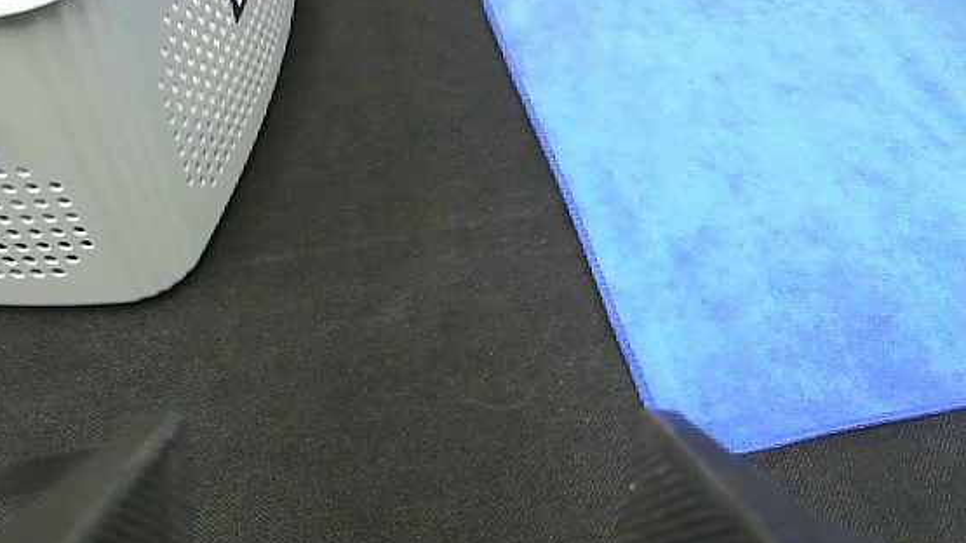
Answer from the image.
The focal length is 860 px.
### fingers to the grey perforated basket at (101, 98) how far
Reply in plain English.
From the fingertips, the distance to the grey perforated basket at (101, 98) comes to 29.0 cm.

